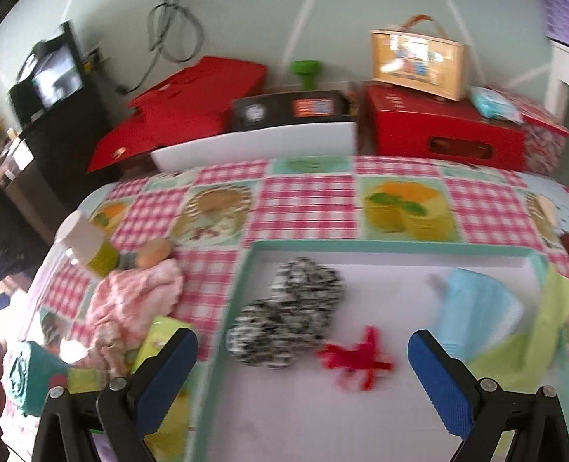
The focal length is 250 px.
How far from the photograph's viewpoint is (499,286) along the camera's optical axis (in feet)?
0.502

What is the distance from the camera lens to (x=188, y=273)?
0.266 metres

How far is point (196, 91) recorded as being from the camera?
0.443 m

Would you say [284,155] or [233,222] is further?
[284,155]

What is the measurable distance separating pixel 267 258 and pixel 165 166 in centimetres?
38.7

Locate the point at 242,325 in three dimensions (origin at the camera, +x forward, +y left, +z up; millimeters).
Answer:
(157, 29, -61)

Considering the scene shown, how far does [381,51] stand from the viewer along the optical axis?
425 millimetres

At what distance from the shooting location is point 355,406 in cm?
14.3

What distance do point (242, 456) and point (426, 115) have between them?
1.710 ft

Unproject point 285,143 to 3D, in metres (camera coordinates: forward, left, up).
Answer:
(0.412, -0.001, 0.148)

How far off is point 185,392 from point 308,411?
0.106 meters

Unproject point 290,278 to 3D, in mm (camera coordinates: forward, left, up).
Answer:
(186, -4, -35)

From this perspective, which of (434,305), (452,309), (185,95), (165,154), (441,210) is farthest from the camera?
(165,154)

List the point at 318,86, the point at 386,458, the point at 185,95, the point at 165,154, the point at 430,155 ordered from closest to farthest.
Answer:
the point at 386,458
the point at 430,155
the point at 185,95
the point at 165,154
the point at 318,86

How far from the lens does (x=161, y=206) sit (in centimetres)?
36.5

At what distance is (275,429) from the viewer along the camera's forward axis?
14.2cm

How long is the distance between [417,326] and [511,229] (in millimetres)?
190

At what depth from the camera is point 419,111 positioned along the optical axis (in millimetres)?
371

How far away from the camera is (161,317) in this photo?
205mm

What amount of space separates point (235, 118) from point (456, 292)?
0.405 meters

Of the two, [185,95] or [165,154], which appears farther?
[165,154]

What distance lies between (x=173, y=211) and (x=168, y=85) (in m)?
0.347

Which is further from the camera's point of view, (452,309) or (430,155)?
(430,155)
